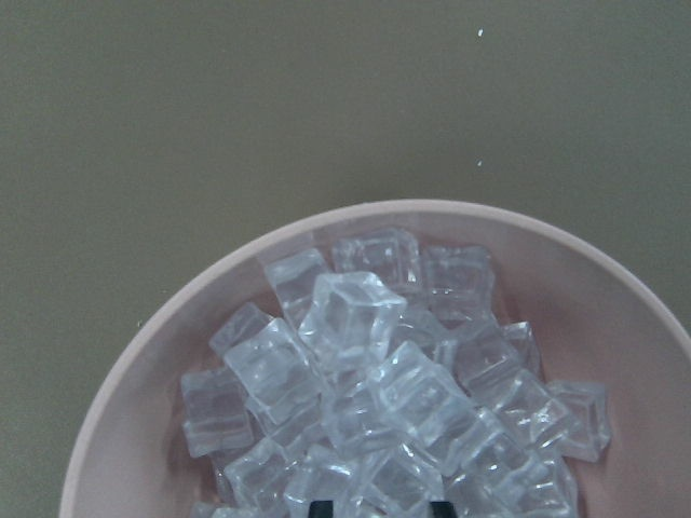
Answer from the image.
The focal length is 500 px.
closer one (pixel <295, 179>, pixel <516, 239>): pixel <516, 239>
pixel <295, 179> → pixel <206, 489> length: 13.8 cm
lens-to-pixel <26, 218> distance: 22.5 cm
